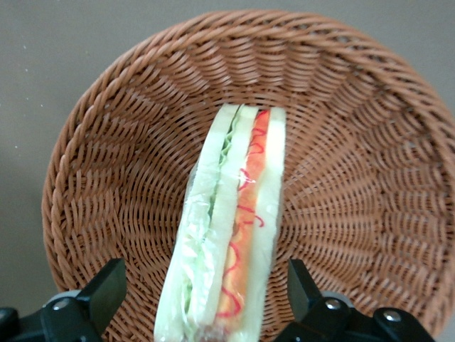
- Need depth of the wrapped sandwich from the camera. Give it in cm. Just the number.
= 12.3
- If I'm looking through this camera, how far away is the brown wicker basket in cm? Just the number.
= 22.0
